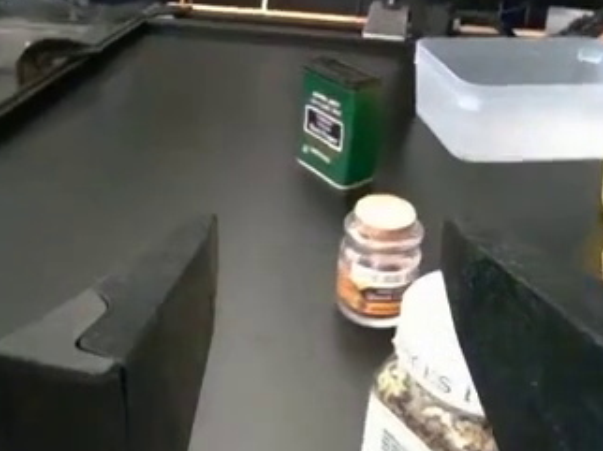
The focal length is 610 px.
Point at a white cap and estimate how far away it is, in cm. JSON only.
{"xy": [429, 354], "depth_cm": 16.2}
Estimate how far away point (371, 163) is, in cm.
44.5
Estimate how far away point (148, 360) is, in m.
0.064
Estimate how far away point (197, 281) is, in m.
0.085
